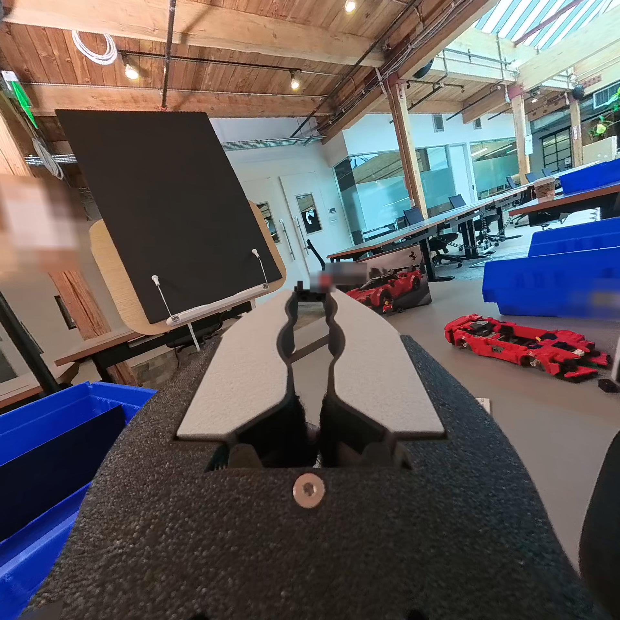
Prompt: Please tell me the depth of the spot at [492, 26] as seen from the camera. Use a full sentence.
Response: From the look of it, the spot at [492, 26] is 4.76 m from the camera.

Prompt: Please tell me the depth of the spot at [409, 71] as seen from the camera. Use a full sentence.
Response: From the look of it, the spot at [409, 71] is 3.85 m from the camera.

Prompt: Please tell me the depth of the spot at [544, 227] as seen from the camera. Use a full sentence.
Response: From the look of it, the spot at [544, 227] is 3.68 m from the camera.

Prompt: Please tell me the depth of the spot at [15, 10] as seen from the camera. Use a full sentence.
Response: From the look of it, the spot at [15, 10] is 1.92 m from the camera.

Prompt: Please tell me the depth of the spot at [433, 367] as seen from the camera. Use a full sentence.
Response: From the look of it, the spot at [433, 367] is 0.08 m from the camera.

